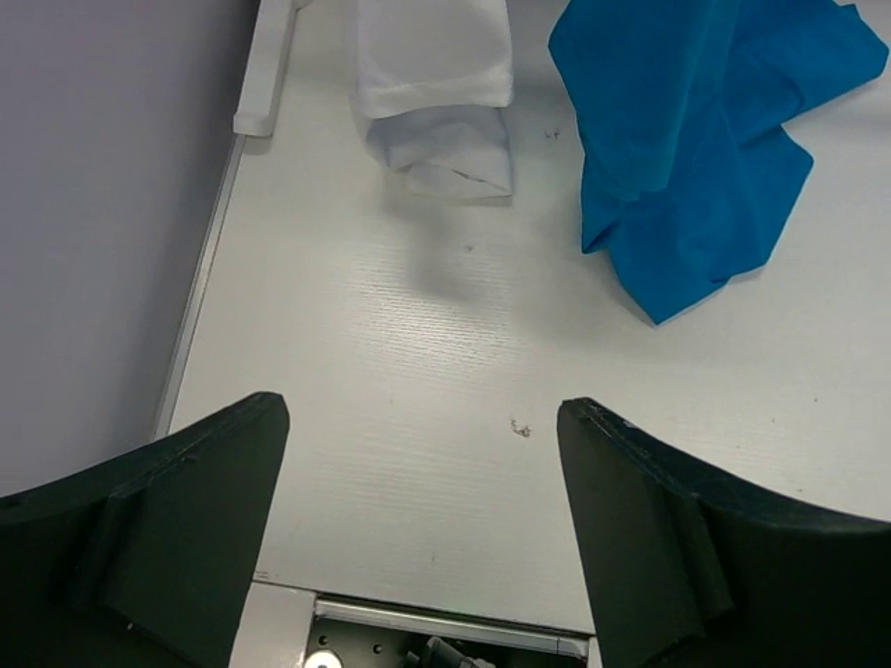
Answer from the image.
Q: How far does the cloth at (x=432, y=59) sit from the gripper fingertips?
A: Around 202 mm, I'd say.
